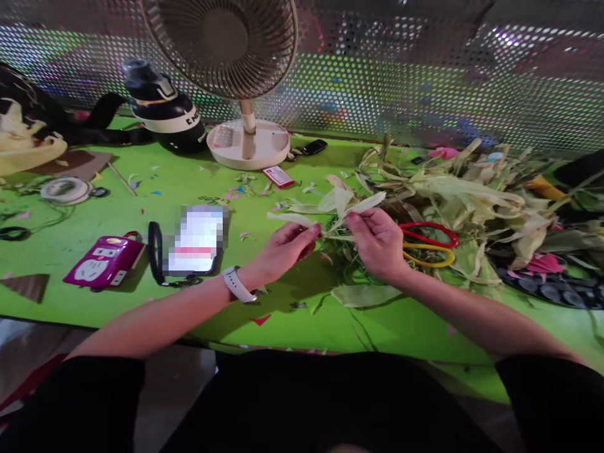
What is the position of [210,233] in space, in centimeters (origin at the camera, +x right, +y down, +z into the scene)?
(-17.1, 1.7, 35.6)

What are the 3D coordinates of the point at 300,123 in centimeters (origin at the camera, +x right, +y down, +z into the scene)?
(-0.6, -34.6, 50.2)

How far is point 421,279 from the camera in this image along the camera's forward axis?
0.823 ft

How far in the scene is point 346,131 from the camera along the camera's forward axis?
1.661ft

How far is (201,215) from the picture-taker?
0.36 meters

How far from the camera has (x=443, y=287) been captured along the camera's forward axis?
0.828 ft

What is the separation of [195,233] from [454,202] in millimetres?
464

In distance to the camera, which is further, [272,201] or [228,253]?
[272,201]

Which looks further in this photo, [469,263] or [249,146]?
[249,146]

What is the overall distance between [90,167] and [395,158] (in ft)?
2.24

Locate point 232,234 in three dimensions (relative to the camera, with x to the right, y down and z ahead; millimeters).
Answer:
(-131, 19, 359)

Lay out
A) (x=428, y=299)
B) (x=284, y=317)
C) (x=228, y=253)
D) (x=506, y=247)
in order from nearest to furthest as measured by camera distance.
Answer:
1. (x=428, y=299)
2. (x=284, y=317)
3. (x=228, y=253)
4. (x=506, y=247)

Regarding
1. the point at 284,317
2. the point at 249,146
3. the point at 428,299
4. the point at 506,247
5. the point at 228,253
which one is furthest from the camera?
the point at 249,146

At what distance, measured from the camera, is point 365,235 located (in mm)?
247

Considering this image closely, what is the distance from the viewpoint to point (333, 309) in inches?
11.95

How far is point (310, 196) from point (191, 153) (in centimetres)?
30.5

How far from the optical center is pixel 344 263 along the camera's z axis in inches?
13.24

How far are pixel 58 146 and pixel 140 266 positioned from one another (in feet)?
1.30

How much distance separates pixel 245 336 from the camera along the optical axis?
0.907ft

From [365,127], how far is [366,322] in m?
0.57

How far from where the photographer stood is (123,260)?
0.30 metres

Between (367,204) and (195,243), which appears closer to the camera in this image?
(367,204)

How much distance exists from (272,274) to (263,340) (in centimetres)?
13.8
